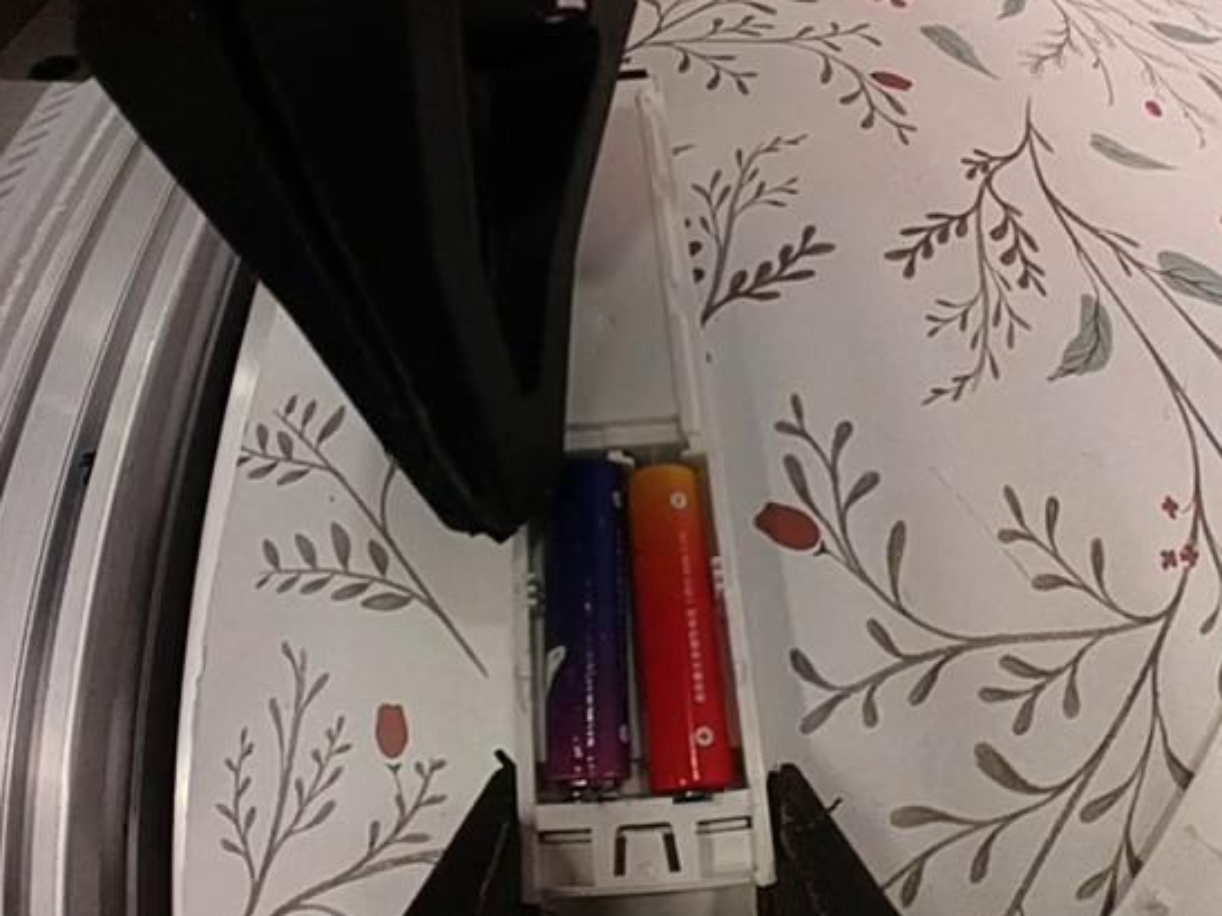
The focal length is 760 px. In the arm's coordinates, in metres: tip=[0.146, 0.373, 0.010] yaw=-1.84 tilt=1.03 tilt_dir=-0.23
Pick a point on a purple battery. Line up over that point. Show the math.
Purple battery: pixel (586, 671)
Going straight down, the gripper lands at: (647, 798)
Offset right in the picture ≈ -0.006 m
Offset up in the picture ≈ 0.014 m
Picture right, in the arm's axes = (cos(yaw), sin(yaw)) = (cos(-1.84), sin(-1.84)) = (-0.266, -0.964)
Picture up, in the arm's axes = (-sin(yaw), cos(yaw)) = (0.964, -0.266)
Move = offset right · picture right + offset up · picture up = -0.006 · (-0.266, -0.964) + 0.014 · (0.964, -0.266) = (0.015, 0.002) m
New position = tip + move = (0.146, 0.373) + (0.015, 0.002) = (0.161, 0.375) m
Length of the move = √(0.015² + 0.002²) = 0.015 m
Lined up before moving (within 0.02 m)? 0.015 < 0.02, so yes
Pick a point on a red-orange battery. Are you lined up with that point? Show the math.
Red-orange battery: pixel (675, 619)
Going straight down, the gripper lands at: (647, 798)
Offset right in the picture ≈ 0.005 m
Offset up in the picture ≈ 0.020 m
Picture right, in the arm's axes = (cos(yaw), sin(yaw)) = (cos(-1.84), sin(-1.84)) = (-0.266, -0.964)
Picture up, in the arm's axes = (-sin(yaw), cos(yaw)) = (0.964, -0.266)
Move = offset right · picture right + offset up · picture up = 0.005 · (-0.266, -0.964) + 0.020 · (0.964, -0.266) = (0.018, -0.010) m
New position = tip + move = (0.146, 0.373) + (0.018, -0.010) = (0.164, 0.363) m
Length of the move = √(0.018² + (-0.010)²) = 0.021 m
Lined up (within 0.02 m)? 0.021 ≥ 0.02, so no
